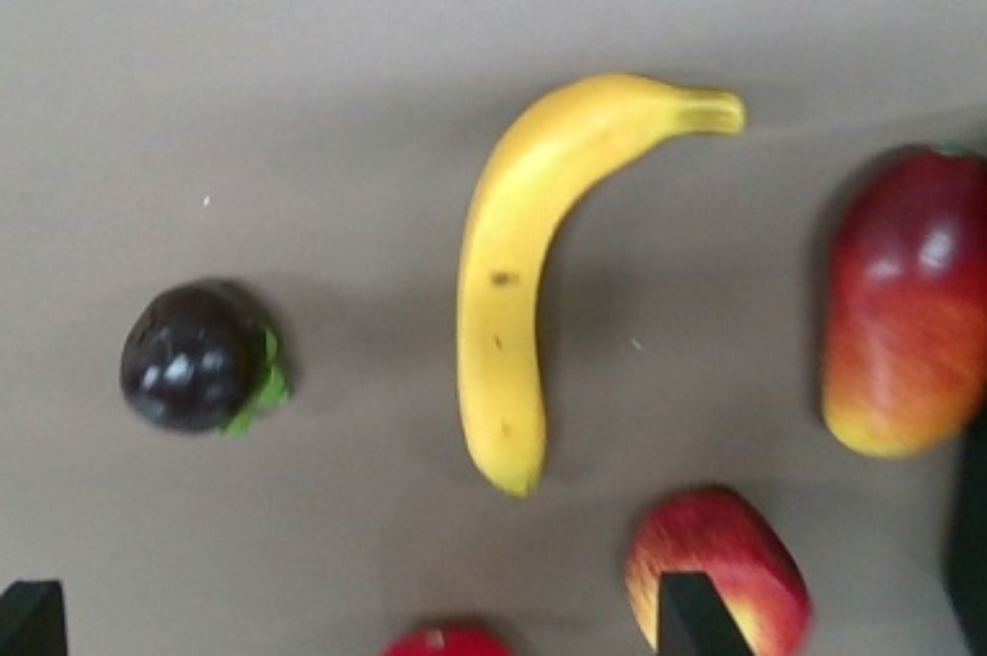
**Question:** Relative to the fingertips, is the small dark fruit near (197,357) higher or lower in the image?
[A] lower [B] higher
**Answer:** B

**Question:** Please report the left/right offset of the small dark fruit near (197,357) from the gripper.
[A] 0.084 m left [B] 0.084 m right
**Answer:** A

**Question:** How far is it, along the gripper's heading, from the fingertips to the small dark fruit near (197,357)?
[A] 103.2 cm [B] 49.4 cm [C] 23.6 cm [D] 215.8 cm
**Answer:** C

